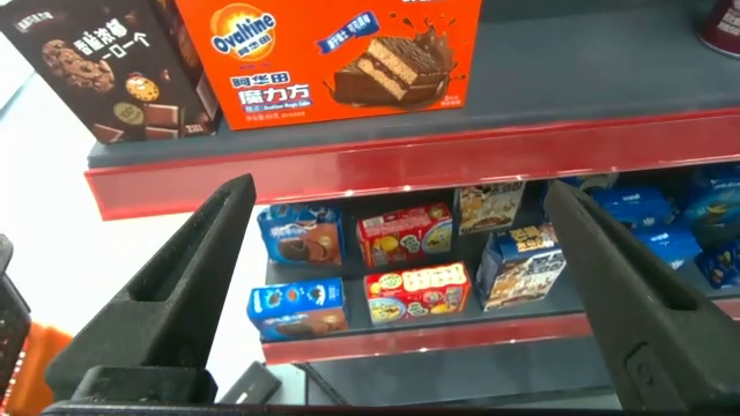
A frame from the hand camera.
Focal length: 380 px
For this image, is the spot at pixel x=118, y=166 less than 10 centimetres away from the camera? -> no
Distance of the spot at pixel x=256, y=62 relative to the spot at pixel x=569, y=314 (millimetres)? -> 561
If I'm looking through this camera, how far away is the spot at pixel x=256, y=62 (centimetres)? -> 23.2
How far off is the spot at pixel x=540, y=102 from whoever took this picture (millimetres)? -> 279
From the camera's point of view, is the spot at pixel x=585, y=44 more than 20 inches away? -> no
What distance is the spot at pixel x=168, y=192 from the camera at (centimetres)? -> 27.4
